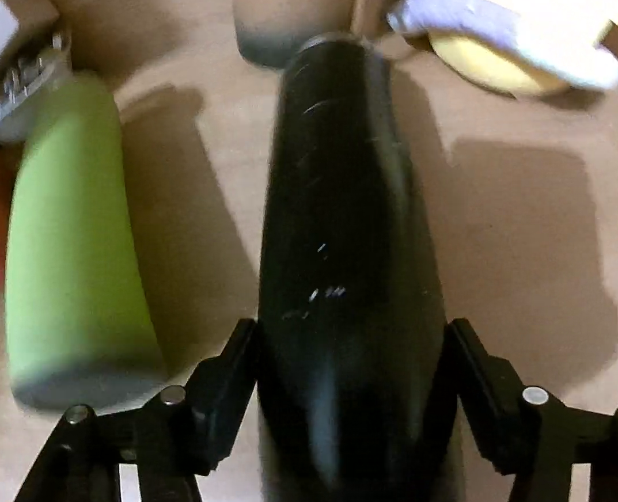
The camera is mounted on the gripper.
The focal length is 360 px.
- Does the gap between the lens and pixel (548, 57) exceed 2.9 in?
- yes
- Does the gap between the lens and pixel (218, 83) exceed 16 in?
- no
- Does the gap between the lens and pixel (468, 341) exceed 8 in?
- no
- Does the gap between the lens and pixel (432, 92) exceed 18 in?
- no
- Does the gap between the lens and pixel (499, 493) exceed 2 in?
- yes
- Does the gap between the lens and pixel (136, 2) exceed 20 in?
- no
